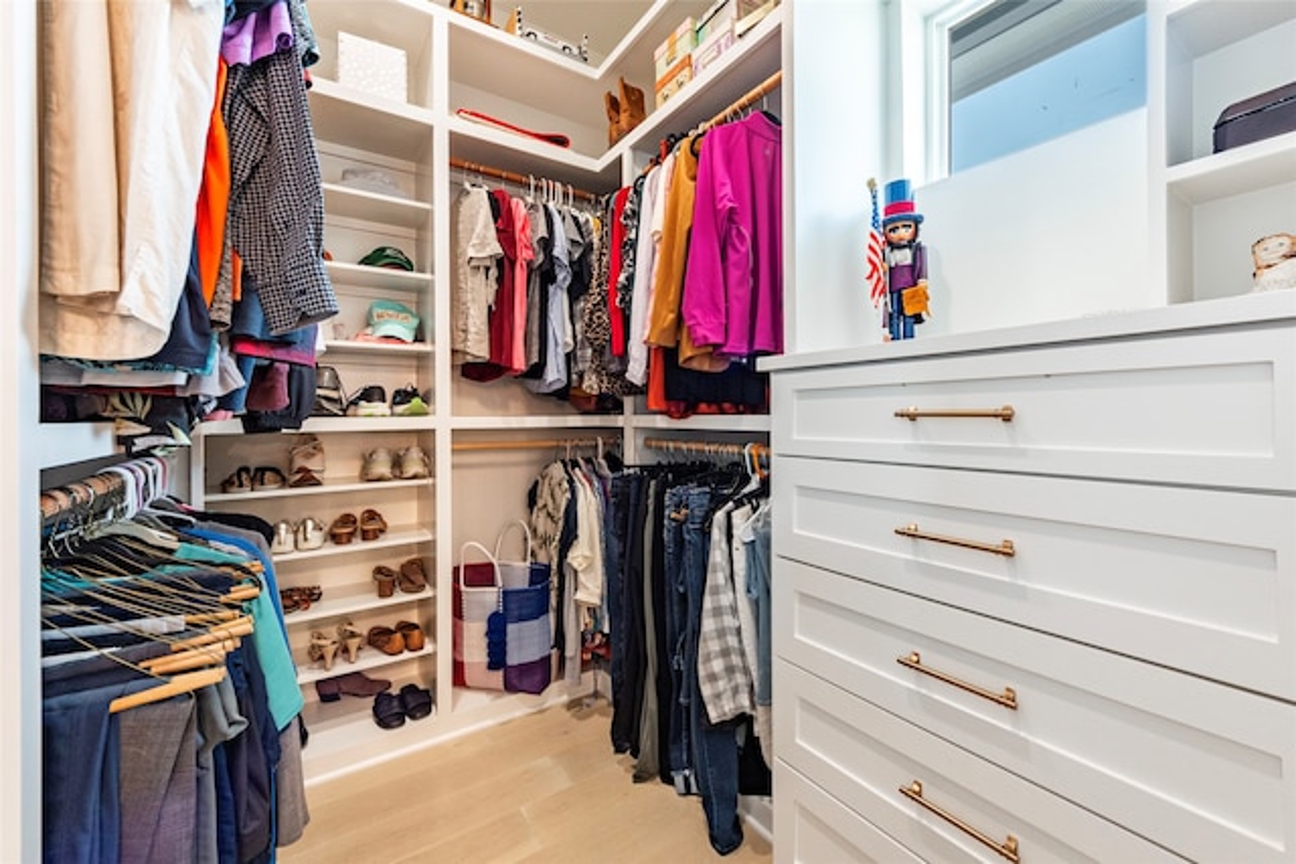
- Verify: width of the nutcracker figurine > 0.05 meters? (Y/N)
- Y.
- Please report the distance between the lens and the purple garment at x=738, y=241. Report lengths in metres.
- Around 1.82 meters.
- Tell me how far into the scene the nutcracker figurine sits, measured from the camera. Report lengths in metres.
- Around 1.58 meters.
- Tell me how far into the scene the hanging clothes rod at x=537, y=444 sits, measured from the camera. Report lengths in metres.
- Around 2.90 meters.
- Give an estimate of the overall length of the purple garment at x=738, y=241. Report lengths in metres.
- Around 0.66 meters.
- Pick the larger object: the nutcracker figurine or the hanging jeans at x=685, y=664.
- The hanging jeans.
